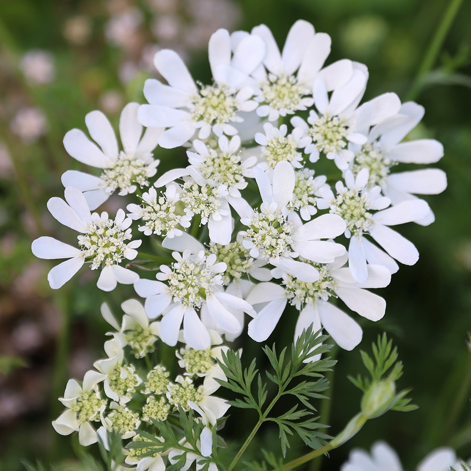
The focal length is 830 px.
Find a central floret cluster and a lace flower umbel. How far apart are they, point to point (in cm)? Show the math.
Central floret cluster: at (191, 280), depth ≈ 14.1 cm
Lace flower umbel: at (90, 243), depth ≈ 14.4 cm
Difference in the image plane ≈ 1.9 cm
Depth difference = 14.4 − 14.1 = 0.3 cm
Distance = √(difference in the image plane² + depth difference²) = √(1.9² + 0.3²) = 1.9 cm
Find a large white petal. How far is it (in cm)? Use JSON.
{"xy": [419, 181], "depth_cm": 16.4}
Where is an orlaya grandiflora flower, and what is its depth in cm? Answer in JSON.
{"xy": [320, 302], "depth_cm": 15.0}
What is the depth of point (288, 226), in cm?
14.4
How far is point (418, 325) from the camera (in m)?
0.218
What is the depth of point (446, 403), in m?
0.202
